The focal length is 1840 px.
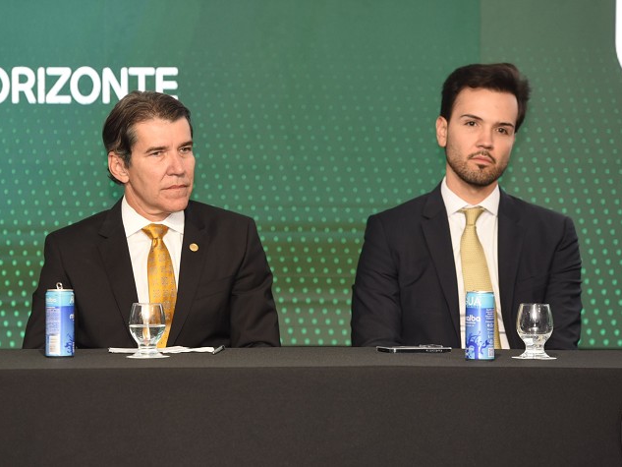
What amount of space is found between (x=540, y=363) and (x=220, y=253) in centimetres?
249

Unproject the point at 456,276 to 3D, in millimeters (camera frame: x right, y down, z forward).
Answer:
(584, 174, 7374)

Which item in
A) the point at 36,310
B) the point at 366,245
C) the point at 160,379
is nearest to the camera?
the point at 160,379

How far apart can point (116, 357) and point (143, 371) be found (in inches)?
21.8

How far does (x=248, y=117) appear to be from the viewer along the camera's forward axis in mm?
9044

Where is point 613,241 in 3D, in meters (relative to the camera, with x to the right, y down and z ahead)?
(1.50, 0.04, 9.10)

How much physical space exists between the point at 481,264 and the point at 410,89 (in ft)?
6.20

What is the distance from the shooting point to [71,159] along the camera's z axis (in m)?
8.99

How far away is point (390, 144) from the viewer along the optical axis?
9068mm

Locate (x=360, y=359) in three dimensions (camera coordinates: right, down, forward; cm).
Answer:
(12, 32, 463)

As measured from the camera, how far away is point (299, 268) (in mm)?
9176

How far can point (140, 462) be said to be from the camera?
419cm

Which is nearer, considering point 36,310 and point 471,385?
point 471,385

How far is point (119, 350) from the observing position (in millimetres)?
5097

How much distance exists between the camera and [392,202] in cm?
907

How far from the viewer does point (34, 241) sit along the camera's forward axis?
29.7 feet

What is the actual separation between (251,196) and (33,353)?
4043 mm

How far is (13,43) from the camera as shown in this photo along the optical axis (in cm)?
903

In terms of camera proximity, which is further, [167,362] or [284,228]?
[284,228]

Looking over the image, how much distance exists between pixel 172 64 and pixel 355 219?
1180 mm

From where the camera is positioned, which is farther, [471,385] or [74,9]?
[74,9]

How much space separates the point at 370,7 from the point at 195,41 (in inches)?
34.7

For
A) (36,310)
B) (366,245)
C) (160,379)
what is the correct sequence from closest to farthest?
(160,379), (36,310), (366,245)
